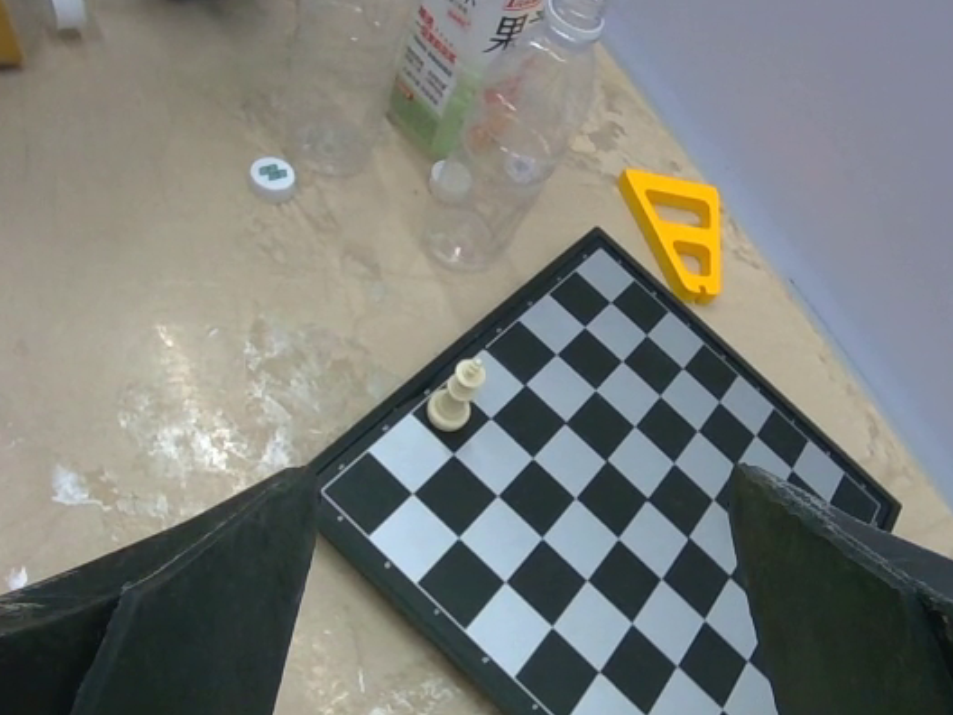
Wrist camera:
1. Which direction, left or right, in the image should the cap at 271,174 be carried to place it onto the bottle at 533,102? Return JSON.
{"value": "right"}
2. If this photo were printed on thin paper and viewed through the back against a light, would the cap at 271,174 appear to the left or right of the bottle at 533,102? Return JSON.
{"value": "right"}
